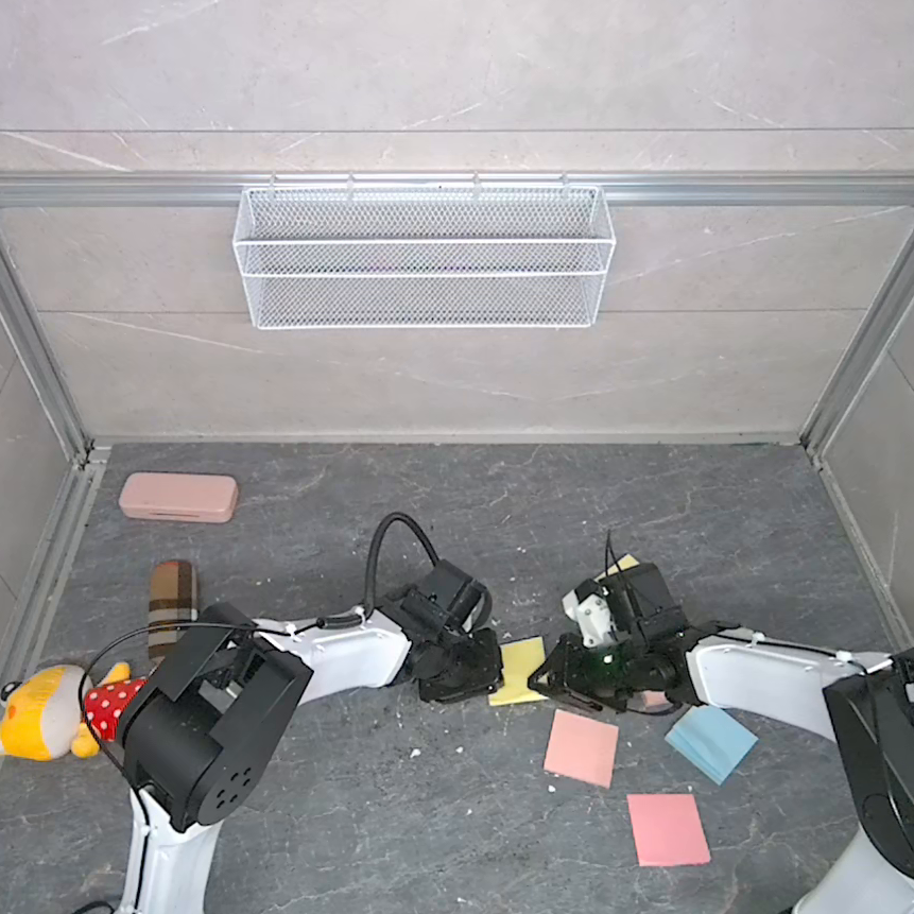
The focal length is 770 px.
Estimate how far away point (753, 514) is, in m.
1.150
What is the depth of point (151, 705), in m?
0.539
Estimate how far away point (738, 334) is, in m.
1.121
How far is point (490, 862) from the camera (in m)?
0.835
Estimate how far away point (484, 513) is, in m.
1.148
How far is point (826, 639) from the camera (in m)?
1.016
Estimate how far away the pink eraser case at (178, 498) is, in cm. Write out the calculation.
True size ~ 17.5 cm
Endpoints: (119, 498), (238, 498)
Apparent size = 238 - 119 = 119 px
Depth = focal length * true size / apparent size = 770 * 17.5 / 119 = 113.2 cm
